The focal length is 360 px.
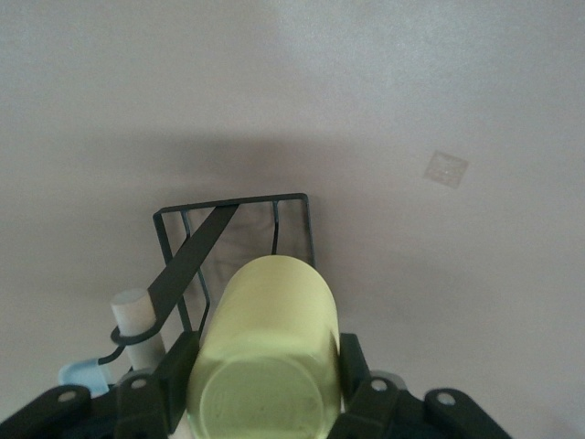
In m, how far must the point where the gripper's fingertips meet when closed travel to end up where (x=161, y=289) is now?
0.06

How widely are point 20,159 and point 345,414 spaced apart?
34.0 cm

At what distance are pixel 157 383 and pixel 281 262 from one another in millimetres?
93

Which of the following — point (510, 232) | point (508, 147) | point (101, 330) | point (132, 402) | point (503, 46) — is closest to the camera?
point (132, 402)

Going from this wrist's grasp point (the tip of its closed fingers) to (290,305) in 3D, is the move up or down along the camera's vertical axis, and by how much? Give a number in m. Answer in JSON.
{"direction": "up", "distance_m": 0.025}

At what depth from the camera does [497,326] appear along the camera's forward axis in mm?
325

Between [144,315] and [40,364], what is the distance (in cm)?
34.4

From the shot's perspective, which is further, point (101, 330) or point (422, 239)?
point (101, 330)

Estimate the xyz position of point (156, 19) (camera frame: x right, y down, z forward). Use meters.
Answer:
(-0.101, -0.148, 0.257)

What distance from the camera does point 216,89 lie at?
271 millimetres

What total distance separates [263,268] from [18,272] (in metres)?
0.29

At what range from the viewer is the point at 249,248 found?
315 millimetres

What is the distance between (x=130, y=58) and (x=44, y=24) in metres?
0.07

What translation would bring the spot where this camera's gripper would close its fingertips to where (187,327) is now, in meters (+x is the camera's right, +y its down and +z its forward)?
(-0.094, 0.045, 0.181)

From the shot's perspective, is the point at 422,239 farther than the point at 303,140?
Yes

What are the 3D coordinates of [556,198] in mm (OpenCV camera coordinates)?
(211, -18, 283)

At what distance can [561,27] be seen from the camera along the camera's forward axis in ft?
0.80

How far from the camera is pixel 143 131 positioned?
28.6 centimetres

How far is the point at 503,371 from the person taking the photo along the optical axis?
1.123ft

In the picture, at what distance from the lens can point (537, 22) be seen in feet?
0.80

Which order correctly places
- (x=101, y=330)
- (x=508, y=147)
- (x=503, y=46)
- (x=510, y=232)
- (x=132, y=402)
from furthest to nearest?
1. (x=101, y=330)
2. (x=510, y=232)
3. (x=508, y=147)
4. (x=503, y=46)
5. (x=132, y=402)

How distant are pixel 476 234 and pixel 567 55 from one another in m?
0.14

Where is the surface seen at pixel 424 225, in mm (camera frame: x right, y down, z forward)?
(109, 4, 298)

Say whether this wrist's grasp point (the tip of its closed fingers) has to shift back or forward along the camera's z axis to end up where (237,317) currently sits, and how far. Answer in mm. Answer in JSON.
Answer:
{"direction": "back", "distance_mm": 24}

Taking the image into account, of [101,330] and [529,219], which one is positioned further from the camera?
[101,330]

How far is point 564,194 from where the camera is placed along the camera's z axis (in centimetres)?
28.1

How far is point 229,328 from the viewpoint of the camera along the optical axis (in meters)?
0.13
